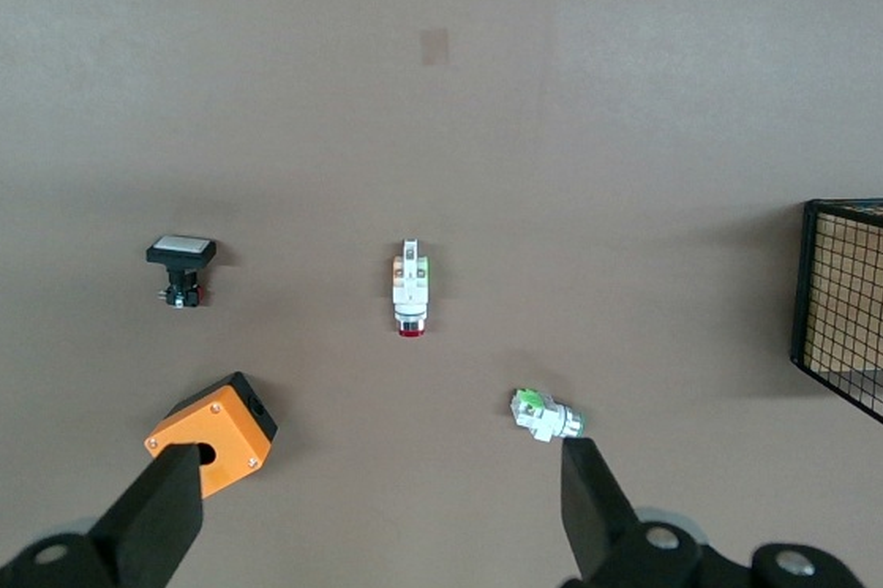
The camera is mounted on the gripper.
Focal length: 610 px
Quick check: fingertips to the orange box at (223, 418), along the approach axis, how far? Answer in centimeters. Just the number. 33.9
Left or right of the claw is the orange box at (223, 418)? left
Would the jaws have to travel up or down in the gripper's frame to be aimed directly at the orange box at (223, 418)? down
